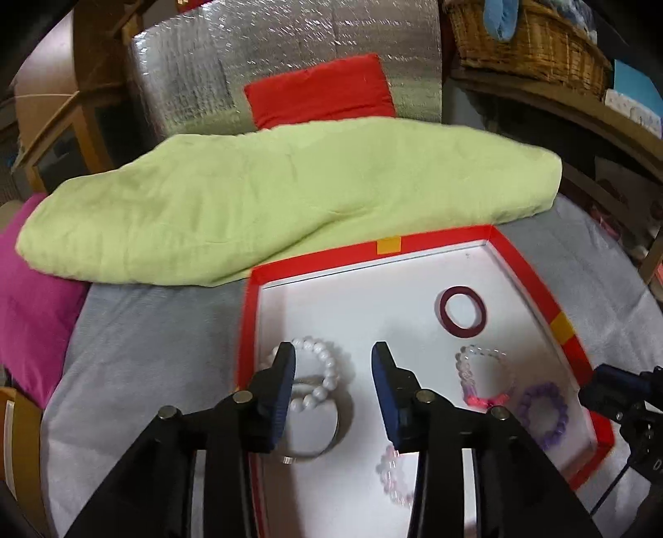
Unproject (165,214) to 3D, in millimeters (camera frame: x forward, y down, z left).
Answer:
(239, -80, 190)

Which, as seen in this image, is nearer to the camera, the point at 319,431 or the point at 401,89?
the point at 319,431

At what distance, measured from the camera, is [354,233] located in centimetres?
26.9

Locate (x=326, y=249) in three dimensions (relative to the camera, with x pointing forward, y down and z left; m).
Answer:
(0.267, -0.037, 0.005)

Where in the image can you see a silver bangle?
[327, 431]

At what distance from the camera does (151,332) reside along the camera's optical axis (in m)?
0.235

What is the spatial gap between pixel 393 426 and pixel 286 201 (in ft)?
0.794

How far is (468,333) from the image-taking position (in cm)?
18.6

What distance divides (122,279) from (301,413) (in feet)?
0.866

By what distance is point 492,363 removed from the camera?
166mm

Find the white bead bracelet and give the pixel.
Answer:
(321, 375)

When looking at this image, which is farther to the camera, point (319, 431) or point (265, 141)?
point (265, 141)

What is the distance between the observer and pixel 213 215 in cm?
25.0

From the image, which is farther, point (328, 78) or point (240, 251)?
point (328, 78)

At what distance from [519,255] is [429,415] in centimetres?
21.8

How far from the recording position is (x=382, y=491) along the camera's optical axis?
120mm

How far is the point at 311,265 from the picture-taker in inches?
9.81

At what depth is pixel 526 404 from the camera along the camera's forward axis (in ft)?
0.446

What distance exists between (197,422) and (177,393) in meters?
0.164
